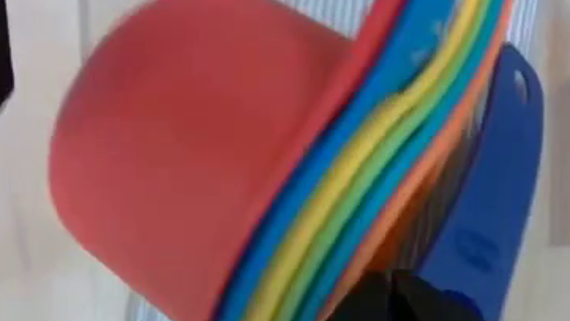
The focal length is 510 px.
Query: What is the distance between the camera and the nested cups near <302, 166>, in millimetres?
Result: The depth of the nested cups near <302, 166> is 90 mm.
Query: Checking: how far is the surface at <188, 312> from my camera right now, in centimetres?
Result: In camera coordinates, the surface at <188, 312> has a depth of 10.0 cm.
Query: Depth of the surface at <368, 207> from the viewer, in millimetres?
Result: The range from the camera to the surface at <368, 207> is 94 mm.
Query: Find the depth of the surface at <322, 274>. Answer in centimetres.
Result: The camera is separated from the surface at <322, 274> by 9.4 cm.
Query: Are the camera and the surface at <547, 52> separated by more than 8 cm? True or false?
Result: True.
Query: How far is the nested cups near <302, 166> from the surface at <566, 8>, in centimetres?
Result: The surface at <566, 8> lies at a distance from the nested cups near <302, 166> of about 13.8 cm.
